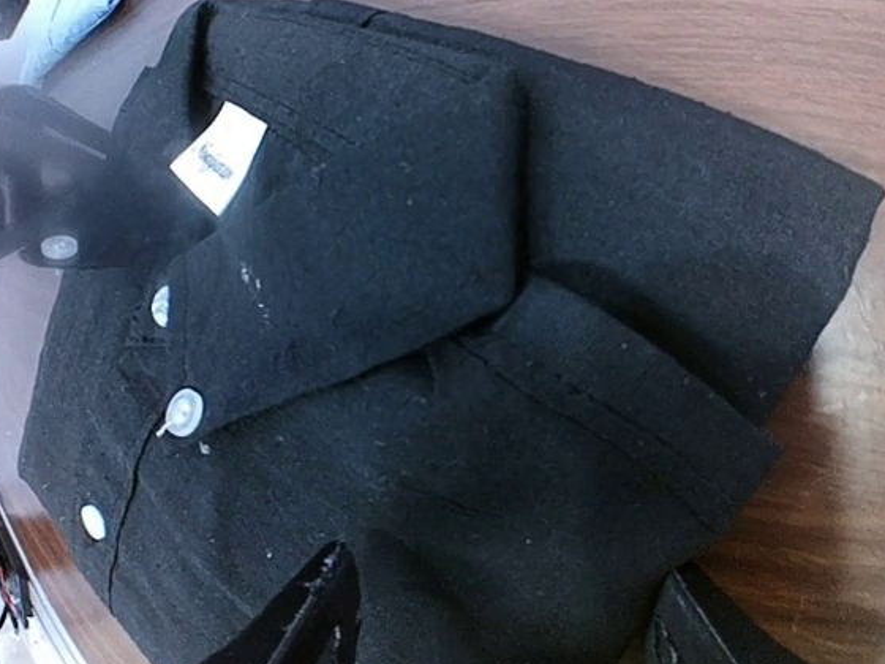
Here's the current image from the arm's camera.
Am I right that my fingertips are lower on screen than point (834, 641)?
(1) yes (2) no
2
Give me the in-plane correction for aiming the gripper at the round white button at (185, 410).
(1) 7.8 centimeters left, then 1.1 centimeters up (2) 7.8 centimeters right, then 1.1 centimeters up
1
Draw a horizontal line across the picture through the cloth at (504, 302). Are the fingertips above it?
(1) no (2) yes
1
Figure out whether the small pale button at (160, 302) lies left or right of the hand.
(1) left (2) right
1
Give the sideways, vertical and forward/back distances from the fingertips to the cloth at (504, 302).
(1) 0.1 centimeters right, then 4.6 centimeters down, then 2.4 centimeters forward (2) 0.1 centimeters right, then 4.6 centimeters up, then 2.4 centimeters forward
2
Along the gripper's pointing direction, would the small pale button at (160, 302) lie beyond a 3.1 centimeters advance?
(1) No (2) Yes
2
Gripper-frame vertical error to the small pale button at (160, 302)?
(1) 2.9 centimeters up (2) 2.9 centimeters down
1
